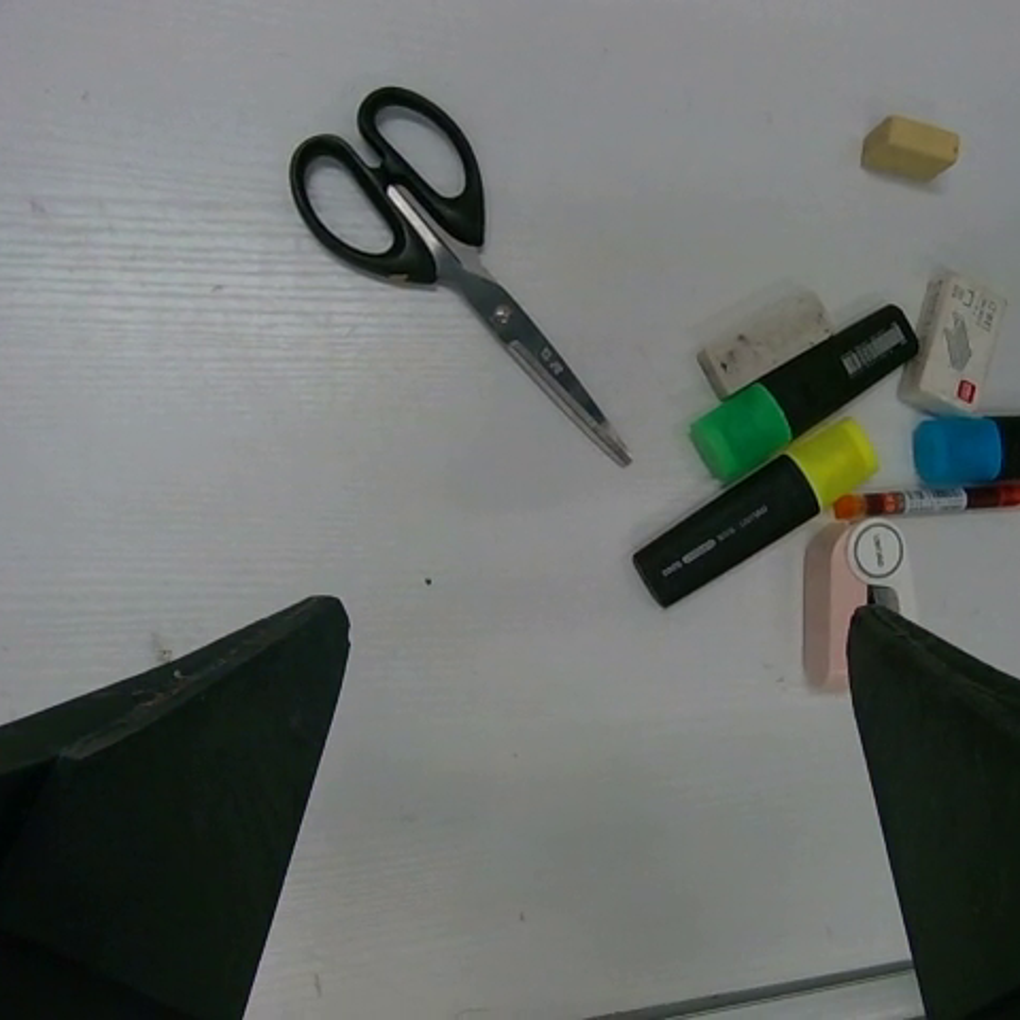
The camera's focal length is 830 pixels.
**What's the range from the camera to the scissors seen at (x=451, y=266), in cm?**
29.7 centimetres

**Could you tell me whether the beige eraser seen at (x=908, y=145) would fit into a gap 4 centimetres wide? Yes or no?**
Yes

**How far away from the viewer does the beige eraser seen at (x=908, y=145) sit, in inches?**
13.0 inches

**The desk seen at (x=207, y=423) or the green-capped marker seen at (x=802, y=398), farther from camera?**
The green-capped marker

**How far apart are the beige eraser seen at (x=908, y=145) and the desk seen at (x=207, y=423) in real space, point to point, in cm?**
28.4 centimetres

